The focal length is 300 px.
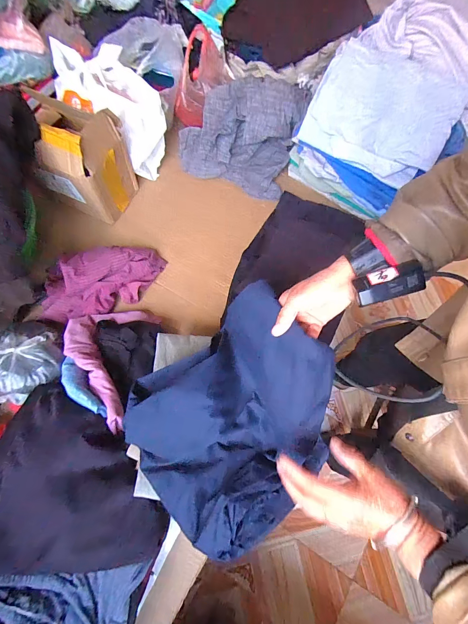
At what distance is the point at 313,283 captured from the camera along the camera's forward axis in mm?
363

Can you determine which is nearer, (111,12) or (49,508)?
(49,508)

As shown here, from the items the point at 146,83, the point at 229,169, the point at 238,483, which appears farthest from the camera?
the point at 229,169

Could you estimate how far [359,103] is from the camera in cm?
64.6

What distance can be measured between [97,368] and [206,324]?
0.831 ft

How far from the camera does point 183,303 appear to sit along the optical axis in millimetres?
708

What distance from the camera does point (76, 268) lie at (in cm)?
62.7

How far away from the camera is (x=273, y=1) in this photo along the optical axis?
0.84 metres

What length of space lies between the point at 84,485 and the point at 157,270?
17.77 inches

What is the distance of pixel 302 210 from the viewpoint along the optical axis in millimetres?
755

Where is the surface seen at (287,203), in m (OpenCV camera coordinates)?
(0.140, -0.283, 0.769)

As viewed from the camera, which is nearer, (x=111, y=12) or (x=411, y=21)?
(x=411, y=21)

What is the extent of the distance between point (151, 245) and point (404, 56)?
2.454ft

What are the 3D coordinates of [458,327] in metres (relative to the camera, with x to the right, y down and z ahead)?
(0.158, 0.011, 0.208)

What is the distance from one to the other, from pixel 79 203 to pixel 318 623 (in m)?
1.43

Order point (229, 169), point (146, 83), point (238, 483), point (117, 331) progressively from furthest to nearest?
point (229, 169), point (146, 83), point (117, 331), point (238, 483)

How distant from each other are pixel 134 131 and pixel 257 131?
0.30 meters

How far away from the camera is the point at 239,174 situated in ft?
2.69

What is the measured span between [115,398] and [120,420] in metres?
0.04

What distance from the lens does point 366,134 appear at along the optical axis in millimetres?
654

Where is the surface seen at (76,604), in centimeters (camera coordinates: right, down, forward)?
(-22.7, 42.2, 42.8)

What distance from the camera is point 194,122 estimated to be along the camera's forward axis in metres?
0.81

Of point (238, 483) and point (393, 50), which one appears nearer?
point (238, 483)
